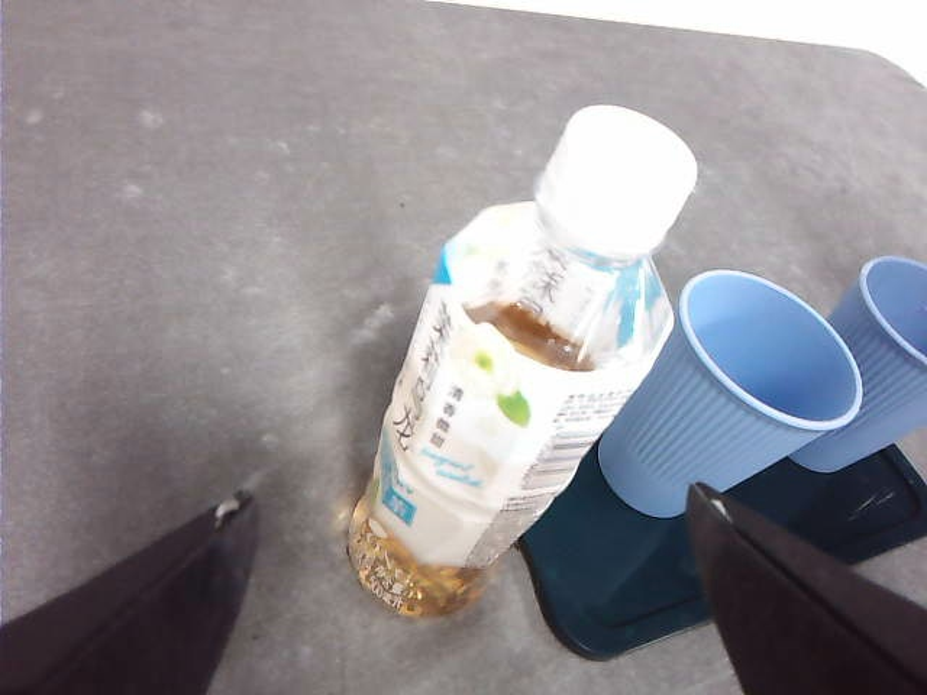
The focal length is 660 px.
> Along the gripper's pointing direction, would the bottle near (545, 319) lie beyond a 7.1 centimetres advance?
No
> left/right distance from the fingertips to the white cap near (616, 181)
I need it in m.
From here, 0.028 metres to the right.
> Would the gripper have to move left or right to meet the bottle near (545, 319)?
Right, as far as I can tell.
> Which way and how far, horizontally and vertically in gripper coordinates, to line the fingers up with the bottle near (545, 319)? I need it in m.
It's 0.016 metres to the right and 0.023 metres up in the gripper's frame.
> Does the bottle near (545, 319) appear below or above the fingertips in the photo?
The bottle near (545, 319) appears above the fingertips in the photo.
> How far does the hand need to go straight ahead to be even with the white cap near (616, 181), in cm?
Still 3.2 centimetres.
